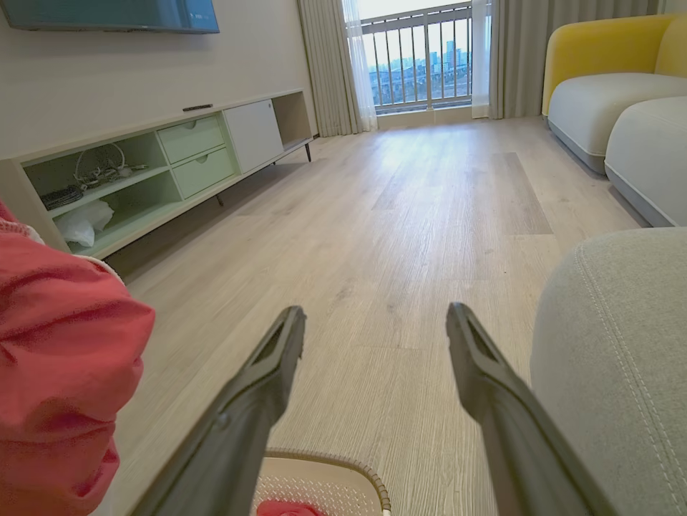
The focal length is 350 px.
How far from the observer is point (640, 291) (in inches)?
12.21

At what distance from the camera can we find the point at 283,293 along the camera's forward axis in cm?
112.1

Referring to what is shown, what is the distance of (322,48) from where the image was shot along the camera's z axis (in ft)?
11.079

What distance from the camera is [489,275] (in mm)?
1000

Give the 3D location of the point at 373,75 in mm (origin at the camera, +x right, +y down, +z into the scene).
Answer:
(306, -1854, 3612)

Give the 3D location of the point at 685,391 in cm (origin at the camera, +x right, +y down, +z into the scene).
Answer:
(23.0, 9.0, 21.6)

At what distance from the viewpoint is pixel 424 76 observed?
3493 millimetres

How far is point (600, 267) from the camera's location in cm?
37.1

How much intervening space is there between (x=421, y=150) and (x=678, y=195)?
1.804 meters

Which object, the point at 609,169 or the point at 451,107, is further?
the point at 451,107

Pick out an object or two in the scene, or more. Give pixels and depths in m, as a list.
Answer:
- wall [58,78]: 1.419 m
- low cabinet [152,165]: 1.489 m

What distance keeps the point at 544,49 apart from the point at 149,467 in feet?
12.464

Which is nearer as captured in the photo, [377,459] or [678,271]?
[678,271]

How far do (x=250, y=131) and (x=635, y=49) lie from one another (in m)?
2.371

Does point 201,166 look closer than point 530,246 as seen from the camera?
No

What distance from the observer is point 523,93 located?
10.275 feet

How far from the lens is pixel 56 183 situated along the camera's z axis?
1.284 meters

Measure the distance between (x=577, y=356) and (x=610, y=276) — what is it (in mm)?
98
